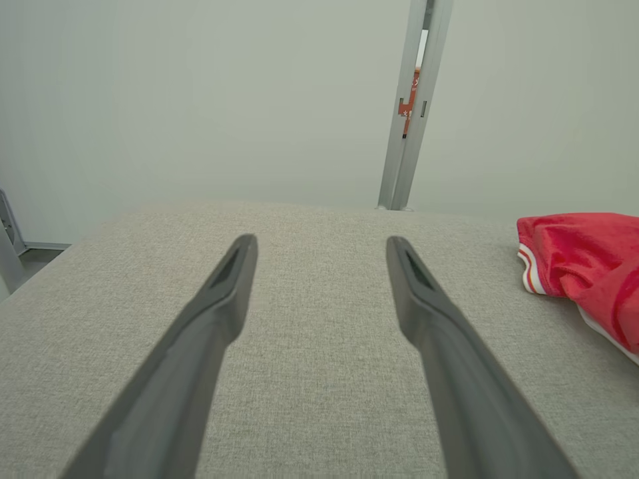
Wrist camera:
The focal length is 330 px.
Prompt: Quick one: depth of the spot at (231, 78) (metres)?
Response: About 0.672 m from the camera.

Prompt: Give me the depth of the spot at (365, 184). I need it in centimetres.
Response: It's about 80.4 cm away.

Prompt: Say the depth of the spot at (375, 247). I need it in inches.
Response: The depth is 15.2 in.

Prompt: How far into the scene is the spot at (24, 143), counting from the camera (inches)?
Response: Estimated at 28.0 in.

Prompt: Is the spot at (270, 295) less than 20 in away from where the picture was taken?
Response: Yes.

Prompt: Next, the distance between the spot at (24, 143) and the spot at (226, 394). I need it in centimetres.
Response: 86.2 cm or so.

